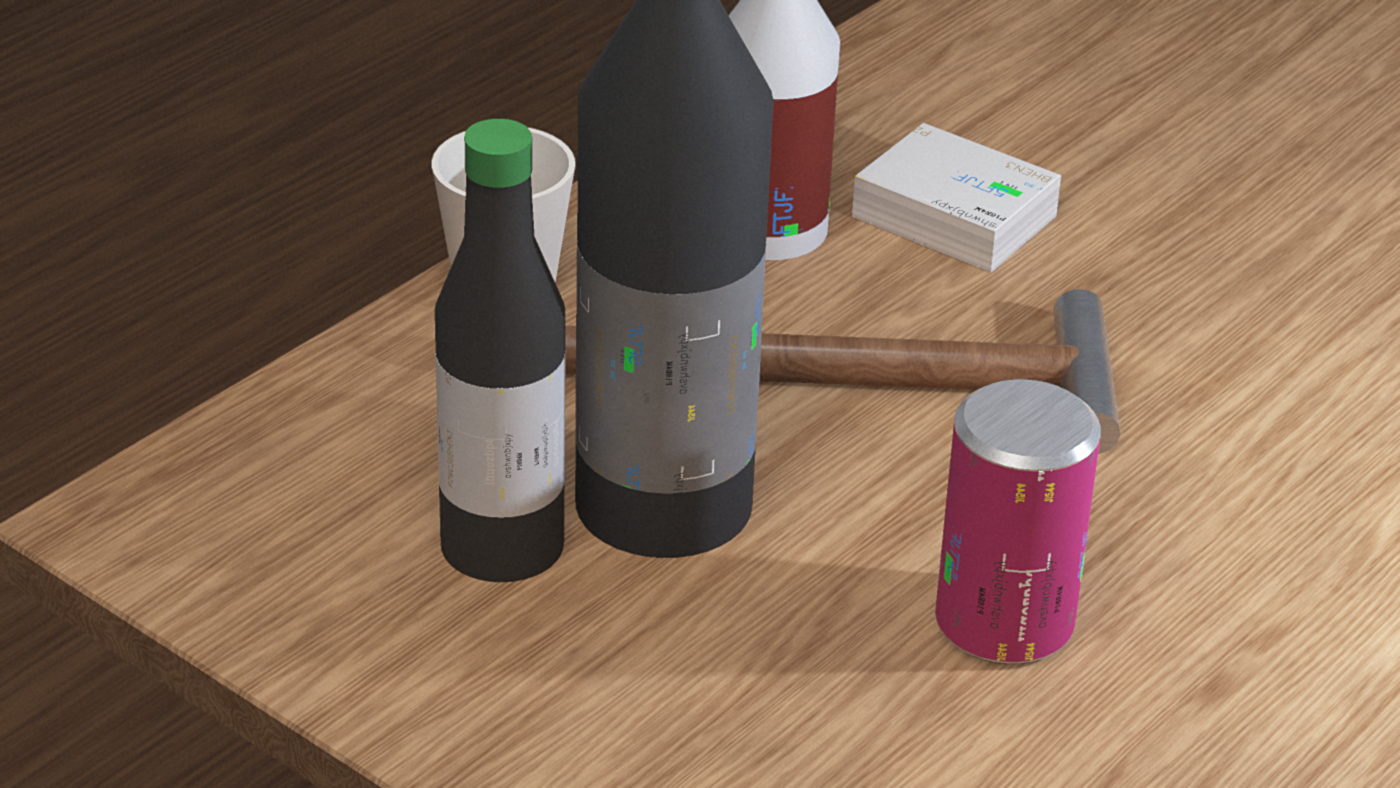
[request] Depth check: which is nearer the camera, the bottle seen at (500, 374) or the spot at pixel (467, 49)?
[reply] The bottle seen at (500, 374).
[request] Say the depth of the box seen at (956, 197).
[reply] 1.71 m.
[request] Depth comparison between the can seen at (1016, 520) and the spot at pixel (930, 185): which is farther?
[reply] The spot at pixel (930, 185).
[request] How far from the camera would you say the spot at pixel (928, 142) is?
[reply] 1.75 m.
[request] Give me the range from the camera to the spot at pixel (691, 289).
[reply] 1.40 m.
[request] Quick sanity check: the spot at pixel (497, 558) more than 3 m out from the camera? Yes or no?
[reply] No.
